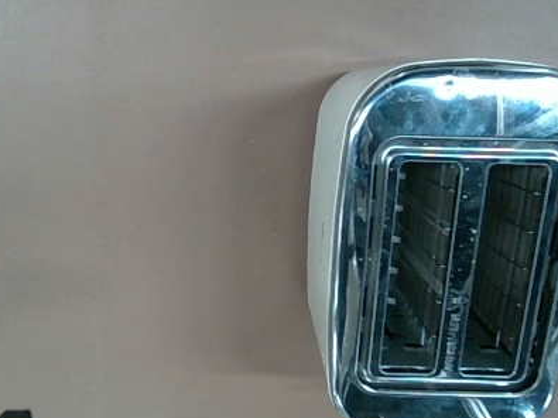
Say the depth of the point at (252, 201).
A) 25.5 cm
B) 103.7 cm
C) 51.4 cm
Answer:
C
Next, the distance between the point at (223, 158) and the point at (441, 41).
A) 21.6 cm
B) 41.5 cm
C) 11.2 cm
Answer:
A
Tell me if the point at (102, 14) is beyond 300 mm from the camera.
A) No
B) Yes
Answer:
B
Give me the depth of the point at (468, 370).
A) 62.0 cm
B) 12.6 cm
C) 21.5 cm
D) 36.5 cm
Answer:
D
